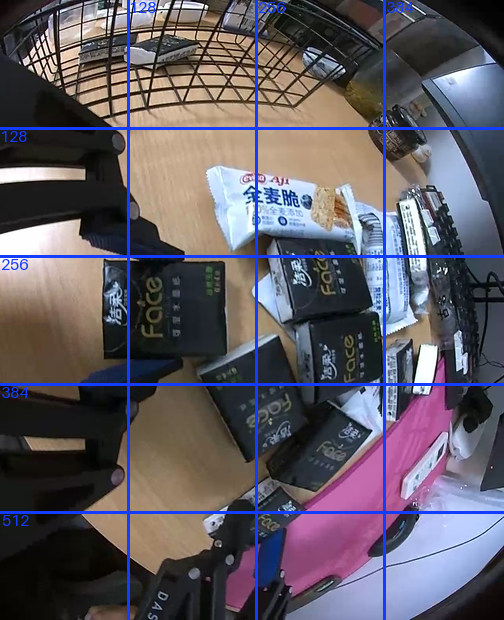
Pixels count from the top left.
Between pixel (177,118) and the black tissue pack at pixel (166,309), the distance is 0.146 m.
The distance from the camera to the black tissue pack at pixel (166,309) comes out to 0.108 m.
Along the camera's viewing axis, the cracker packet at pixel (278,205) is 0.123 m out.
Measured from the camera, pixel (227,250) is 0.139 m away.
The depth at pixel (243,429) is 0.116 m.
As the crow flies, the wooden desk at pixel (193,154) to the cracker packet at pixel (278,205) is 0.072 m.
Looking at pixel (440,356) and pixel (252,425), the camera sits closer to pixel (252,425).
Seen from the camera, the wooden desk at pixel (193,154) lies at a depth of 0.136 m.
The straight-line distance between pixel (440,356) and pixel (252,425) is 0.281 m.
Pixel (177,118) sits 0.133 m from the camera.
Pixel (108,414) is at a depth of 0.062 m.
